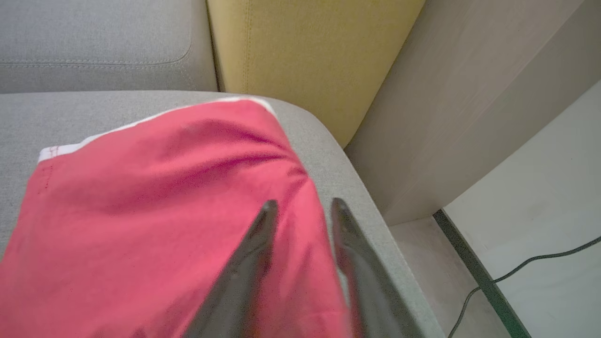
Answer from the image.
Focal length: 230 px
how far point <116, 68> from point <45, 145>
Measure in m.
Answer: 0.207 metres
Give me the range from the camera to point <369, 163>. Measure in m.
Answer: 0.583 metres
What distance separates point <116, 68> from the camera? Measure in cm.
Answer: 32.6 centimetres
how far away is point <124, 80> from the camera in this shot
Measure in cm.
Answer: 33.4 centimetres
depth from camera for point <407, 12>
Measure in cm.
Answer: 34.1 centimetres
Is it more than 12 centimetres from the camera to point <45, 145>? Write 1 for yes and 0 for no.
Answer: 1
